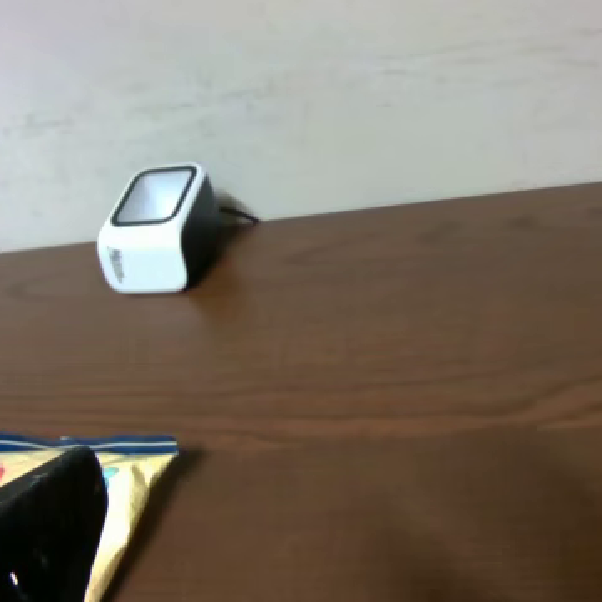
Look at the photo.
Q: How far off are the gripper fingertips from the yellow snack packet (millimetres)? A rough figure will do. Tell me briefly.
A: approx 251 millimetres
